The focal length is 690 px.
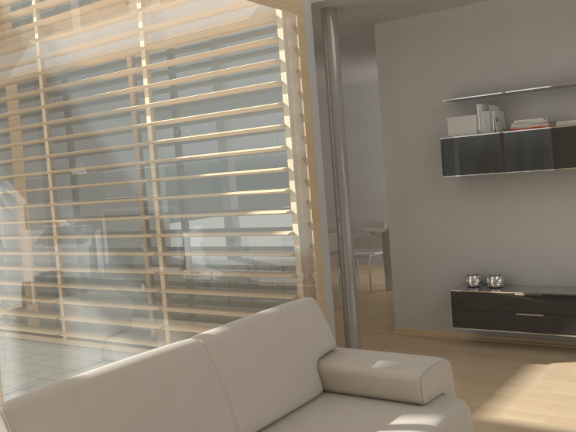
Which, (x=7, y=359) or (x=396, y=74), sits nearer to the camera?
(x=7, y=359)

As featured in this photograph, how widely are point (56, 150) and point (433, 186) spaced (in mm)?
3476

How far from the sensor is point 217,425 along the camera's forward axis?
8.60 ft

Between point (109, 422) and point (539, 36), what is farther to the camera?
point (539, 36)

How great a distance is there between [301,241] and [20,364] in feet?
7.48

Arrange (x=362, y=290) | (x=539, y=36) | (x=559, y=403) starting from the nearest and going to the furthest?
(x=559, y=403)
(x=539, y=36)
(x=362, y=290)

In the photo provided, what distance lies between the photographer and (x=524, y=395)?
4.27 m

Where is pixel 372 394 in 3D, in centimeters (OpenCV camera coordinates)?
(38, 80, 311)

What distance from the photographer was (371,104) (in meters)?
10.2

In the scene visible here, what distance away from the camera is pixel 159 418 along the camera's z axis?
242cm

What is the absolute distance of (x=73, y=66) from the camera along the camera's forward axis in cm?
324

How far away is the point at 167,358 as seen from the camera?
2.58m

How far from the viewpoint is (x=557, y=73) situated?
202 inches

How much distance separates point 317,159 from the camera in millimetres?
5009

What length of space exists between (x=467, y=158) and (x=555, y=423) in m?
2.16

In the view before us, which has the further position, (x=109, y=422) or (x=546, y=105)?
(x=546, y=105)

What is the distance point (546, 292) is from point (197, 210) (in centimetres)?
274

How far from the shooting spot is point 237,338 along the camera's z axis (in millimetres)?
2901

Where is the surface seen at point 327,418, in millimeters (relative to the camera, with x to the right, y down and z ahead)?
(168, 856, 2919)

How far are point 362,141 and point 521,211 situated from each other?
202 inches

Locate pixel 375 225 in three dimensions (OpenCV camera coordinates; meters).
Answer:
(1.08, 0.12, 8.55)

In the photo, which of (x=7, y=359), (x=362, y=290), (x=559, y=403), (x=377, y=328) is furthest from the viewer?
(x=362, y=290)

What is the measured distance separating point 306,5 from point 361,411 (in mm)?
3085
